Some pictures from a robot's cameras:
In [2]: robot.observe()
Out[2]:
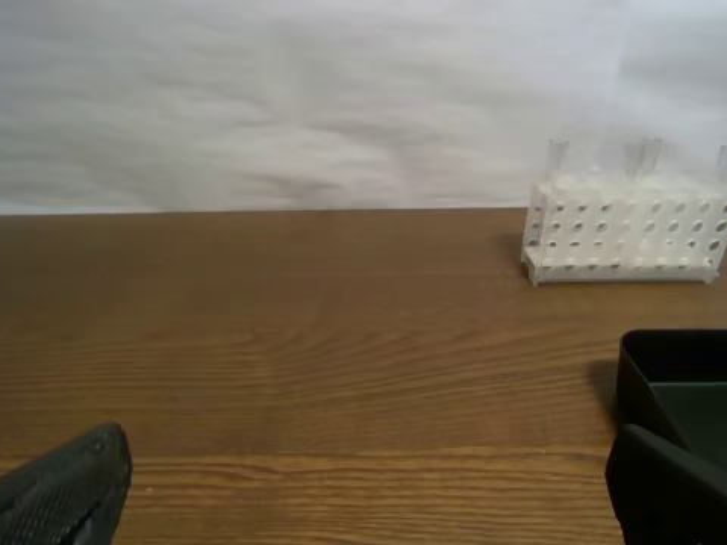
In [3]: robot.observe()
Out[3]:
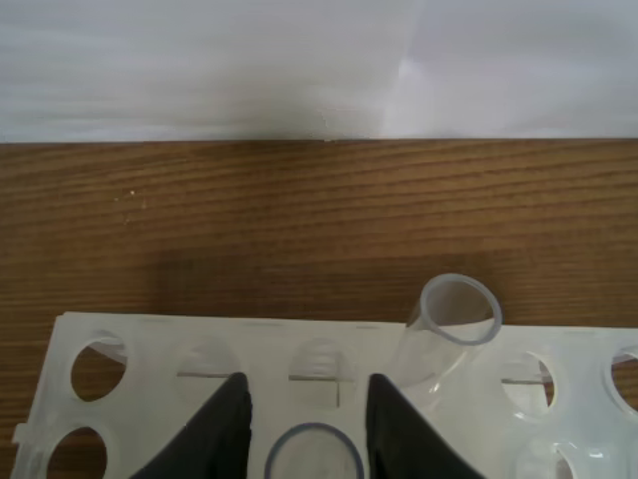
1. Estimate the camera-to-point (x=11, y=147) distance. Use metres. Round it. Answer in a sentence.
Along the camera's viewing axis, point (x=11, y=147) is 0.26m out.
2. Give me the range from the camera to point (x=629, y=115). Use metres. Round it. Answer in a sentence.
Seen from the camera, point (x=629, y=115) lies at a depth of 0.27m.
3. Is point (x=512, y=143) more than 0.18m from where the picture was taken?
Yes.
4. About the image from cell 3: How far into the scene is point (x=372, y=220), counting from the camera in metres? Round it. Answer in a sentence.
Point (x=372, y=220) sits 0.25m from the camera.
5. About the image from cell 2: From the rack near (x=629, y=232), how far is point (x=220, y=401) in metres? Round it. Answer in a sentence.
The distance of the rack near (x=629, y=232) from point (x=220, y=401) is about 0.39m.
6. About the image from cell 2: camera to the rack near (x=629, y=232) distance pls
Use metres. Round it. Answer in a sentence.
The rack near (x=629, y=232) sits 0.46m from the camera.
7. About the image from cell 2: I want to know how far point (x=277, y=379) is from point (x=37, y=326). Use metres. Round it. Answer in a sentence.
The actual distance between point (x=277, y=379) and point (x=37, y=326) is close to 0.24m.
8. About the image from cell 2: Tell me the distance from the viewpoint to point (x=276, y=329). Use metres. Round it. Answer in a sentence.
The depth of point (x=276, y=329) is 0.42m.
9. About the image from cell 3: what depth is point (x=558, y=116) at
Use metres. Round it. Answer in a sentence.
Looking through the camera, point (x=558, y=116) is about 0.26m away.
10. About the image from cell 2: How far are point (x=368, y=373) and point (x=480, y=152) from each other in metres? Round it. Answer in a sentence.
The straight-line distance between point (x=368, y=373) and point (x=480, y=152) is 0.35m.
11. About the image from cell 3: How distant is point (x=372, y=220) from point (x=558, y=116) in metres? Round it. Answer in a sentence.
Measured point to point, point (x=558, y=116) and point (x=372, y=220) are 0.13m apart.
